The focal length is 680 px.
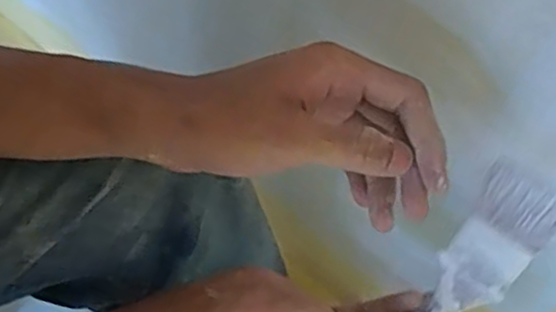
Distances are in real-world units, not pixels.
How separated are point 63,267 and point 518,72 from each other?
11.68 inches

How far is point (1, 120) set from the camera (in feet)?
1.137

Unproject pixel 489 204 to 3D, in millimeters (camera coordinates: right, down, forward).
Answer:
(147, 34, 471)

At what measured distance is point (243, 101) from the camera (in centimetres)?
32.9

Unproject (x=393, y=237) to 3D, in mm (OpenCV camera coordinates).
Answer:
(115, 81, 670)

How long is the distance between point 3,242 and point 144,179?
0.087m

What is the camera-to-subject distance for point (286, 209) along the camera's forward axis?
2.475 feet

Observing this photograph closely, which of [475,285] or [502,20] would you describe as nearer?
[502,20]

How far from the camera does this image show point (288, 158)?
0.320m

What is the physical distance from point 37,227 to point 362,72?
0.203 meters

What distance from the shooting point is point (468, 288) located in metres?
0.457

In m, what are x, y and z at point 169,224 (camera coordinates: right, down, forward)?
(-0.069, 0.044, 0.430)

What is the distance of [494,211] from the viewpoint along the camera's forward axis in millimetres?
468

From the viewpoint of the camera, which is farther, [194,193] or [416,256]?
[416,256]

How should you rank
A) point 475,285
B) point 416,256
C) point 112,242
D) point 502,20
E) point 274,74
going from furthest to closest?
point 416,256
point 475,285
point 112,242
point 502,20
point 274,74

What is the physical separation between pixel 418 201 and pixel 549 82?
10.3cm

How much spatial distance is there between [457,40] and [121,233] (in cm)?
23.5

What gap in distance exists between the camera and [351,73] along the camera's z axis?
34.2cm

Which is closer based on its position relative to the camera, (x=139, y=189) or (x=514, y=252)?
(x=139, y=189)

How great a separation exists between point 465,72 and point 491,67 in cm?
2.4

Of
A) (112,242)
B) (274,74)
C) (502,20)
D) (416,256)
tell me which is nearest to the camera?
(274,74)

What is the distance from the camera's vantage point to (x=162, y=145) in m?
0.338

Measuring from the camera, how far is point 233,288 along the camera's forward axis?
431mm
